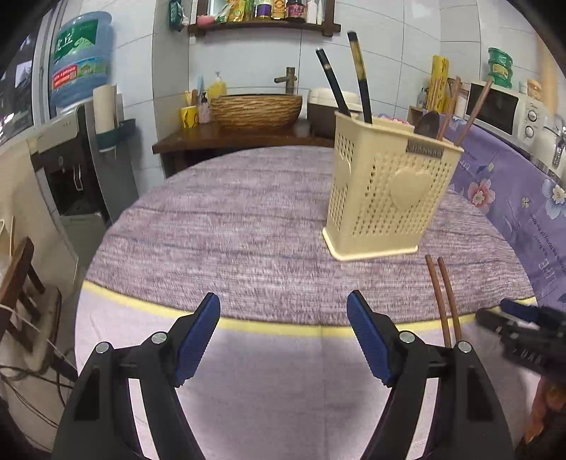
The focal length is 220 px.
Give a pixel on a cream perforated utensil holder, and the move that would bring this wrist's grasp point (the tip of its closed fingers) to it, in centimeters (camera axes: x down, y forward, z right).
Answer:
(386, 191), offset (-7.9, 5.8, 9.8)

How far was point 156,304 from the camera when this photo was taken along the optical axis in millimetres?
184

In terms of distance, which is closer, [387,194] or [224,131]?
[387,194]

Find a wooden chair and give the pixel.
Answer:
(18, 283)

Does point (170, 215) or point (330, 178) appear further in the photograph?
point (330, 178)

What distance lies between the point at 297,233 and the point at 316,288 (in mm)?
89

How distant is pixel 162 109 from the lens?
2.254 ft

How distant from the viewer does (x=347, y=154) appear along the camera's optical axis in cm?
18.3

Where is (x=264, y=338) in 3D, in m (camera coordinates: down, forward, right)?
(0.086, 0.170, -0.017)

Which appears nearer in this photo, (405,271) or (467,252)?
(405,271)

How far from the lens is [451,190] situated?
434 millimetres

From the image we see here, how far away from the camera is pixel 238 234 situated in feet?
0.90

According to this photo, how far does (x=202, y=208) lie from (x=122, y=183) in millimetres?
695

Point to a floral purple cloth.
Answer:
(513, 198)

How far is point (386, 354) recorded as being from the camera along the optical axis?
0.07m

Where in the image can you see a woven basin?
(256, 110)

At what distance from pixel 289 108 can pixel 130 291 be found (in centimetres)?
76.7

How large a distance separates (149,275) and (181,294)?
0.05m

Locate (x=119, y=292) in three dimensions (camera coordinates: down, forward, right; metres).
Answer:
(0.062, 0.187, -0.184)

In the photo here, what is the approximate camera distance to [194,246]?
25.2 cm

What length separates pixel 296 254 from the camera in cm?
25.0

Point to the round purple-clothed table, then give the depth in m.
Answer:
[226,226], 0.284 m

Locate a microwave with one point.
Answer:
[509,110]
